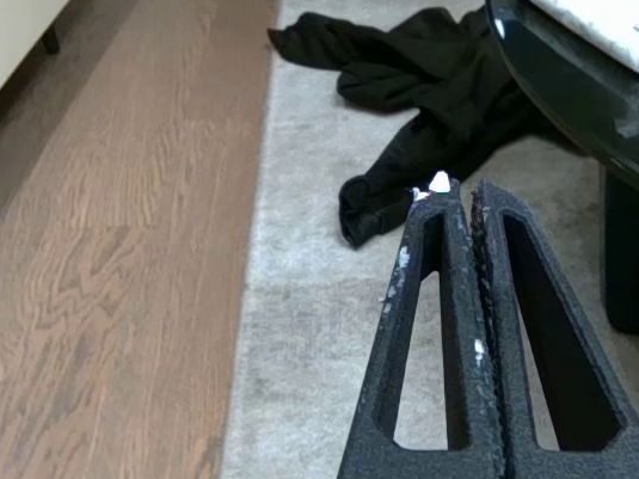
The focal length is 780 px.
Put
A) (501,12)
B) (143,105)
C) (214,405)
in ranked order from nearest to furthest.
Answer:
(501,12), (214,405), (143,105)

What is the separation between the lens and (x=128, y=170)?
1.316 metres

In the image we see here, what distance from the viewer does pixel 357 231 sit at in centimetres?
111.6

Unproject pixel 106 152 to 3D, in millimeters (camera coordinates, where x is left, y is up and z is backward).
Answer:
(355, 147, -1359)

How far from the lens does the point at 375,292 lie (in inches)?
40.39

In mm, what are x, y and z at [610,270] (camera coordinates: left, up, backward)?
(-349, -37, -909)

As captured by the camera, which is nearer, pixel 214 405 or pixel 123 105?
pixel 214 405

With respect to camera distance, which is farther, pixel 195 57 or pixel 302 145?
pixel 195 57

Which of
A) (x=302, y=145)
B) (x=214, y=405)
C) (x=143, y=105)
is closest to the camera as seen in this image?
(x=214, y=405)

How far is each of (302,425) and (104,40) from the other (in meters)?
1.099

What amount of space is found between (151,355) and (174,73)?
728 mm

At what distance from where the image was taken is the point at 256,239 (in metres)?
1.154

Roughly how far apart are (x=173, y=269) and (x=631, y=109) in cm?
70.9

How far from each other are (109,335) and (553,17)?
674 mm

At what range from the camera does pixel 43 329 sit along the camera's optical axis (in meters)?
1.059

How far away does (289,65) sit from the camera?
154.7 cm

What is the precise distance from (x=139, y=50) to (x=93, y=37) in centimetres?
13.0

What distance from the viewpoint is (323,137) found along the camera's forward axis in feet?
4.380

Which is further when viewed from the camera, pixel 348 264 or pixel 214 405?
pixel 348 264

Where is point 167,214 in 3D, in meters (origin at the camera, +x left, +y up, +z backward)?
(0.228, 0.038, -1.218)

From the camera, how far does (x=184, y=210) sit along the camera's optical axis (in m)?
1.219

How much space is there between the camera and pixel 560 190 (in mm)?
1166

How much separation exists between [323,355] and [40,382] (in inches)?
13.61
